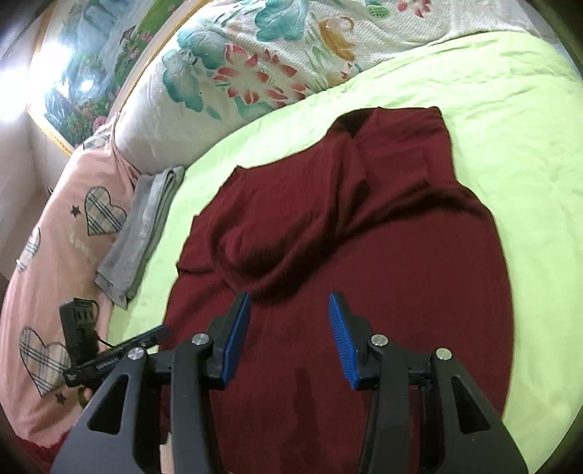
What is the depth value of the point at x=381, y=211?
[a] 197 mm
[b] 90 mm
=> [a]
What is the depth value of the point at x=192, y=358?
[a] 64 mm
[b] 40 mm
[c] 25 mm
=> [a]
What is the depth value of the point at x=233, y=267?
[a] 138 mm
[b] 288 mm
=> [b]
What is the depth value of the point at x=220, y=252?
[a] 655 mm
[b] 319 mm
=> [b]
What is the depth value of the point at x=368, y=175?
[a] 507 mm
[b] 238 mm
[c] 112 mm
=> [b]
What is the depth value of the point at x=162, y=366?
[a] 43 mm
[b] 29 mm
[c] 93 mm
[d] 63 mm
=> [d]
